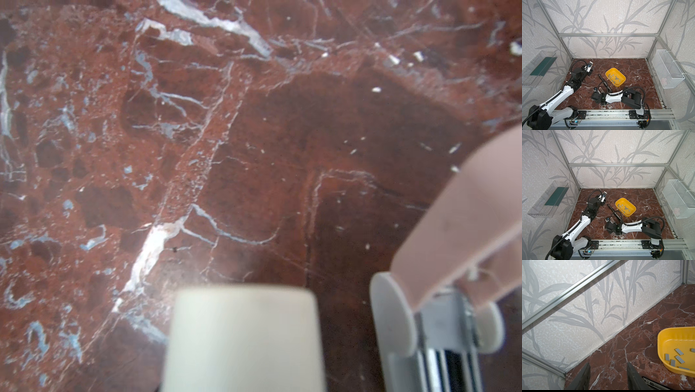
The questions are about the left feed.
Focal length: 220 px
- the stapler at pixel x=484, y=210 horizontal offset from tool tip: 5 cm to the right.
